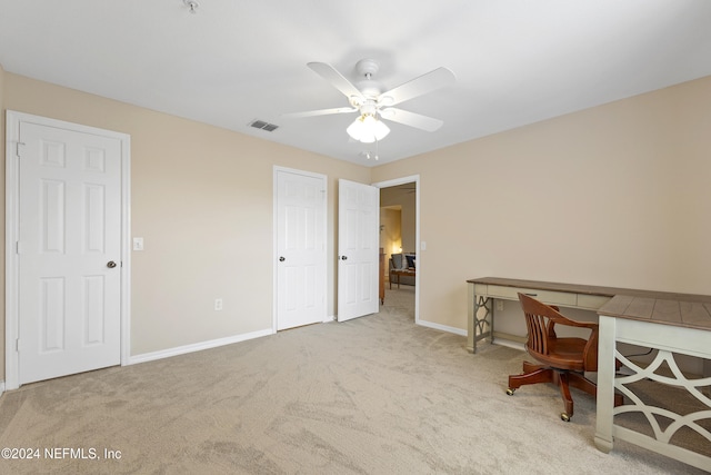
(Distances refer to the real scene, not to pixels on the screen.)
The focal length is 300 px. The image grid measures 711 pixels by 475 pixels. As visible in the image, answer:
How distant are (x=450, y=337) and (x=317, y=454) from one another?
2.44m

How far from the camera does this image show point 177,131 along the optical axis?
311 centimetres

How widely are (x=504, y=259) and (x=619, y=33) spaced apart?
220cm

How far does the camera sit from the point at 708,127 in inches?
90.7

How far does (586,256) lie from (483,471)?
2294 mm

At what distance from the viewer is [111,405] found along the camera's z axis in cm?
211

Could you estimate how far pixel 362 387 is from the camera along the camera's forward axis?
2.38m

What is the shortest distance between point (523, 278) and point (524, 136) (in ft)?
5.15

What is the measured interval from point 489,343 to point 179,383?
3148 mm

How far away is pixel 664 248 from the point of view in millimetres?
2461

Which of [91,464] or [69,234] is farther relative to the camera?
[69,234]

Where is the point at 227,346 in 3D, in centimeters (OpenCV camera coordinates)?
(-144, 122, 333)

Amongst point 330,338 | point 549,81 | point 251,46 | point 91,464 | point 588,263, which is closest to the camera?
point 91,464

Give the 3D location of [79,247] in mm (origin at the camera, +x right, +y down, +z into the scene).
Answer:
(-2412, 87, 2588)

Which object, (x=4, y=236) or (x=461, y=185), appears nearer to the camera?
(x=4, y=236)

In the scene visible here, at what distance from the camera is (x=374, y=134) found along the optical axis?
2.17 meters

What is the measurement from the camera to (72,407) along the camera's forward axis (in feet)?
6.79

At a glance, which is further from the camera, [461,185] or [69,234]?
[461,185]

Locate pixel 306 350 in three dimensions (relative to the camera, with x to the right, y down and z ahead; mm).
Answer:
(-530, 1216, 3178)

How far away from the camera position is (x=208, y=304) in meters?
3.30

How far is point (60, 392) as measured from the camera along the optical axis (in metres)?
2.27

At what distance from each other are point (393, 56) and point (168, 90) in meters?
1.97

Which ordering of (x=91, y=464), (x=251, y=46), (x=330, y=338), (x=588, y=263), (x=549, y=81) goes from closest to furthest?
(x=91, y=464)
(x=251, y=46)
(x=549, y=81)
(x=588, y=263)
(x=330, y=338)
